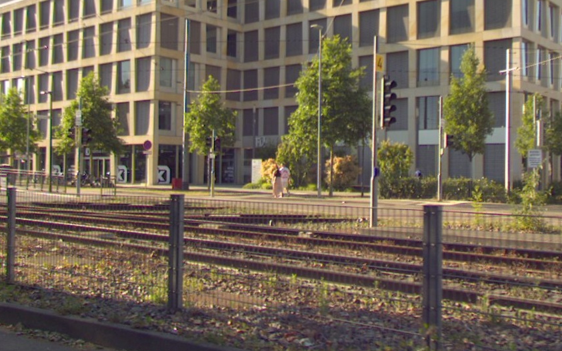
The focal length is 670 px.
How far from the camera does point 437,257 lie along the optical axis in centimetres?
1100

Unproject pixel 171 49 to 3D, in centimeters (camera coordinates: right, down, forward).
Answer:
(-967, -1070, 5770)

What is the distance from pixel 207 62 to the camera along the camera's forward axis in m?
61.1

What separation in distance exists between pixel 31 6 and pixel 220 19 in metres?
22.1

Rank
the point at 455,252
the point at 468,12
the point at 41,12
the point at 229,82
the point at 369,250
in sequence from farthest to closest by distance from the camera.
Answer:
1. the point at 41,12
2. the point at 229,82
3. the point at 468,12
4. the point at 369,250
5. the point at 455,252

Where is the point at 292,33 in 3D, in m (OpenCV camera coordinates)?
(1.03, -12.68, 60.64)

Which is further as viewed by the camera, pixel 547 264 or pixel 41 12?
pixel 41 12

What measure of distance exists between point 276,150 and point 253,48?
12.2 meters

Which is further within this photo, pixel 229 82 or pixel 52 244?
pixel 229 82

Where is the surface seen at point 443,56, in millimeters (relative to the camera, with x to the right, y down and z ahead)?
(12382, -8889, 50803)

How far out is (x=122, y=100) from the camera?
59.1m

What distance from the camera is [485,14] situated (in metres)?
48.8

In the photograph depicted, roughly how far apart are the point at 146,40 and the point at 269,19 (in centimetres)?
1201

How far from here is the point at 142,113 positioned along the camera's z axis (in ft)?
189

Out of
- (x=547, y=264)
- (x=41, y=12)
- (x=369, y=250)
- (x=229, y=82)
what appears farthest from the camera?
(x=41, y=12)

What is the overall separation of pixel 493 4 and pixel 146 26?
28.8 meters

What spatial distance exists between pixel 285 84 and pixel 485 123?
31667 mm

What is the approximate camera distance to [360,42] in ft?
183

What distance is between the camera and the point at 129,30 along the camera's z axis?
58.6 m

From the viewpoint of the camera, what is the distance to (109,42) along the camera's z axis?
6101cm

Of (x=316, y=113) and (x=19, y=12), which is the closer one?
(x=316, y=113)

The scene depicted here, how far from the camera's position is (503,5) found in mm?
48082

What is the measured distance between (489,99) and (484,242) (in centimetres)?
2088
